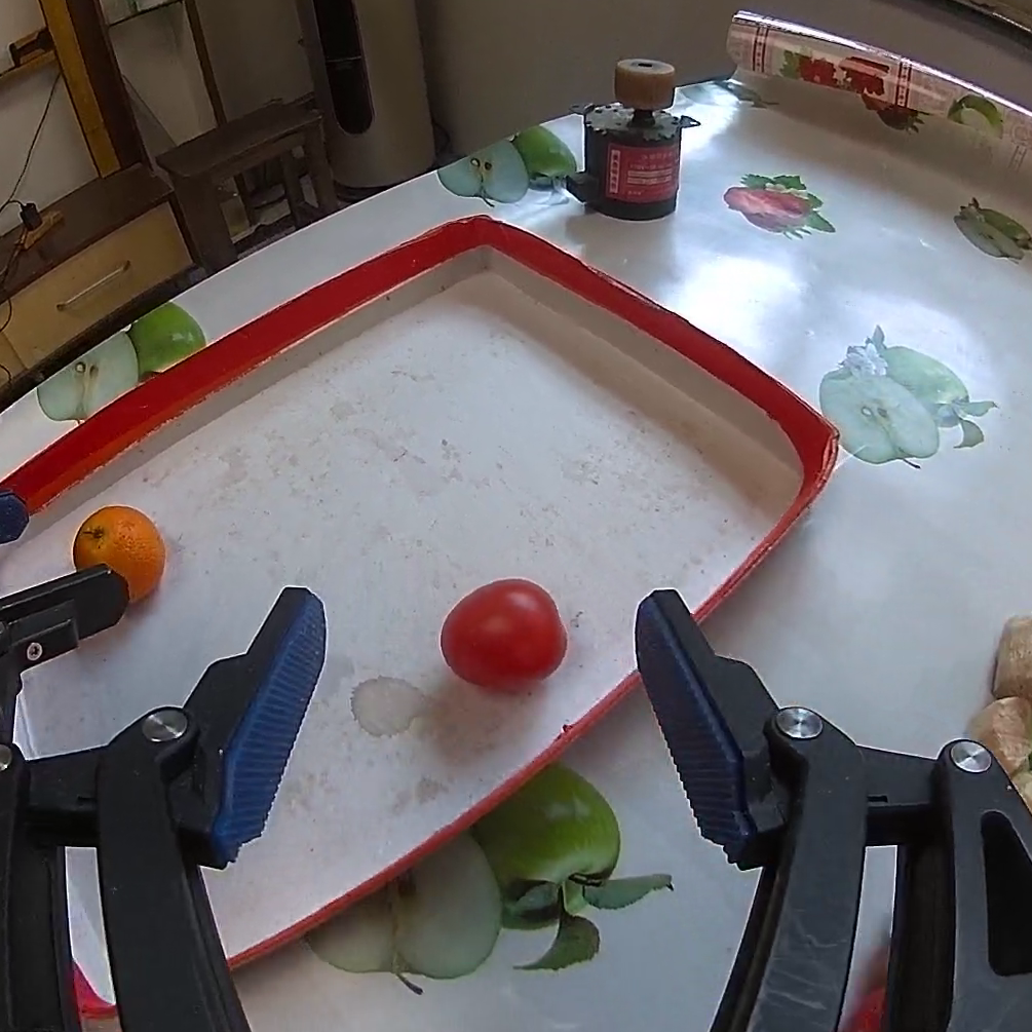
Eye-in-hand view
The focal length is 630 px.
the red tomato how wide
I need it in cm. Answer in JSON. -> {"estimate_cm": 3.4}
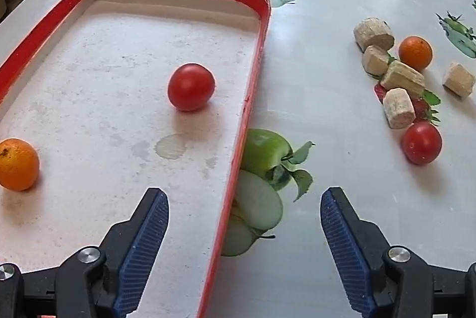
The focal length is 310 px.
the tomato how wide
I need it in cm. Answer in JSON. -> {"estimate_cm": 3.1}
